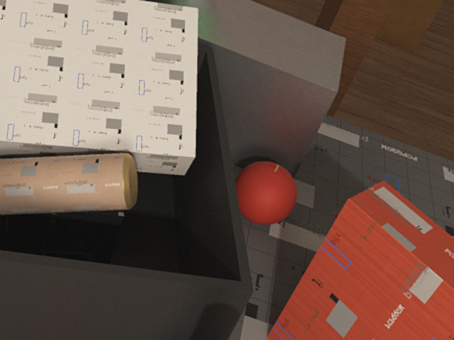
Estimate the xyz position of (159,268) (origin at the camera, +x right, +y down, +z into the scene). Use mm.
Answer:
(-76, 112, 768)

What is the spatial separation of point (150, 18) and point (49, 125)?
164 mm

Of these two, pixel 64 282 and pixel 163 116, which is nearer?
pixel 64 282

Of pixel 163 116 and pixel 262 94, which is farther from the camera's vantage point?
pixel 262 94

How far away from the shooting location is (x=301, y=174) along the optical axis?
0.99 meters

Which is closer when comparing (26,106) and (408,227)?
(408,227)

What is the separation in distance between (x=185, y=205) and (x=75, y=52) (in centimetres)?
21.8

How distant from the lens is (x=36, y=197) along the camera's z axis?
24.47 inches

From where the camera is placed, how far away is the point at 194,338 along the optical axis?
23.24 inches

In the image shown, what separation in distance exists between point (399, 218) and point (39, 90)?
368 millimetres

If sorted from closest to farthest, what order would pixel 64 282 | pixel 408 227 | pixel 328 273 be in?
1. pixel 64 282
2. pixel 408 227
3. pixel 328 273

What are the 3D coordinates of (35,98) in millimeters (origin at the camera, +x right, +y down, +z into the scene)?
(-188, -70, 671)

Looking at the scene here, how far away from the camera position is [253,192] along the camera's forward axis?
2.741 feet

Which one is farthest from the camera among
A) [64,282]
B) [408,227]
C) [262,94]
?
[262,94]

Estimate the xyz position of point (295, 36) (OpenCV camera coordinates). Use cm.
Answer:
(9.5, -18.6, 94.7)

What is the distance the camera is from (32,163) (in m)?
0.63

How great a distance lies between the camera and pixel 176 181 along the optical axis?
0.86 meters

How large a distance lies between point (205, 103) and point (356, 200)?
0.806ft

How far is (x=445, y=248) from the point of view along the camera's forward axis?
60.4 cm

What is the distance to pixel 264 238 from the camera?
866 mm

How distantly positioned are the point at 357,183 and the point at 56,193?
53.6 centimetres

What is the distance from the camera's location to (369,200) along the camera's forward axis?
2.044 ft

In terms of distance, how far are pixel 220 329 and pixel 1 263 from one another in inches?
7.64
